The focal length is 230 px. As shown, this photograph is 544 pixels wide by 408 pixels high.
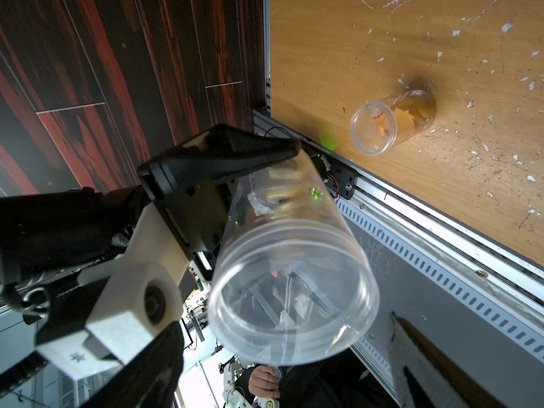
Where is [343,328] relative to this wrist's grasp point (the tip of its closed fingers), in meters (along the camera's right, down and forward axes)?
(0.023, -0.004, -0.007)

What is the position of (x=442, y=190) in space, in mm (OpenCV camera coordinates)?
(274, -21, 353)

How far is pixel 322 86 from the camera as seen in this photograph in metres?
0.477

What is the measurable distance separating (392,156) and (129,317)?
43.2 centimetres

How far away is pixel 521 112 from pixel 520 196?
99 millimetres

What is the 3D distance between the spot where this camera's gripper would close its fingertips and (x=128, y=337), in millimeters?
66

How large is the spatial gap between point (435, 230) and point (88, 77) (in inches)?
28.01

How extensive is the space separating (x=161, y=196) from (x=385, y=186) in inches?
15.89

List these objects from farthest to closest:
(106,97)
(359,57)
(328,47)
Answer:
(106,97)
(328,47)
(359,57)

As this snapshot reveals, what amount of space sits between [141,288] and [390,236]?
467mm

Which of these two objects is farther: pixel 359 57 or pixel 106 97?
pixel 106 97

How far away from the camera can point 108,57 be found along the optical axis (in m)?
0.474

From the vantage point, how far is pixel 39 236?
152 mm

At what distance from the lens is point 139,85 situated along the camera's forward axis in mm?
524

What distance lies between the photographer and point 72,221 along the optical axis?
0.167 m

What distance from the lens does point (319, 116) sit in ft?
1.674

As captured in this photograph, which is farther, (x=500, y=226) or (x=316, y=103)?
(x=316, y=103)

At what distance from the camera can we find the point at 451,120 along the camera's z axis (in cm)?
31.2

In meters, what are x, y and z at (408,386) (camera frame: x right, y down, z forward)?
(0.049, 0.062, 0.081)

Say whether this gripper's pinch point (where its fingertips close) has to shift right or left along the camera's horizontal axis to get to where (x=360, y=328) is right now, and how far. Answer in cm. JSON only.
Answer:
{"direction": "right", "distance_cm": 2.8}

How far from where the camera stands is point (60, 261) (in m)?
0.164

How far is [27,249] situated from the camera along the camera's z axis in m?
0.148

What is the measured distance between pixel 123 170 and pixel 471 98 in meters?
0.705

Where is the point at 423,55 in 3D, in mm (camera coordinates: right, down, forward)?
(216, -197, 312)

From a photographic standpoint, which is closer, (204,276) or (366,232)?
(204,276)

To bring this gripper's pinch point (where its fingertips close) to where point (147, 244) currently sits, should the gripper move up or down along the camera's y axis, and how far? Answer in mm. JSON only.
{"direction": "up", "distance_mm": 27}

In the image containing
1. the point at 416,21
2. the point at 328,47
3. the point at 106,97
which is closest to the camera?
the point at 416,21
